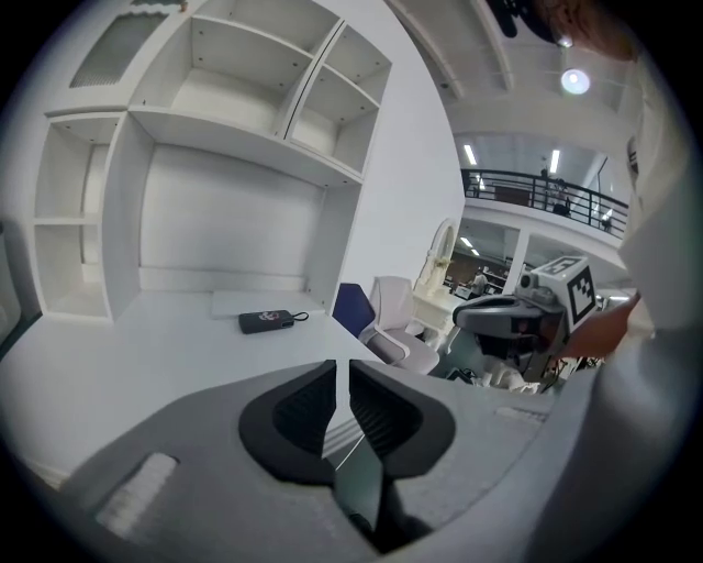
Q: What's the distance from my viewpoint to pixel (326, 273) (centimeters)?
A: 66.3 cm
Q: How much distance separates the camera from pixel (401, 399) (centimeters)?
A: 6.3 cm
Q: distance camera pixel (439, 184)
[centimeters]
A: 127.8 cm
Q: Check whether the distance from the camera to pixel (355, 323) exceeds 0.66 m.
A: yep
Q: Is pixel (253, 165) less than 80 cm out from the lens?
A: yep
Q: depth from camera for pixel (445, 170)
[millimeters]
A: 1285 mm
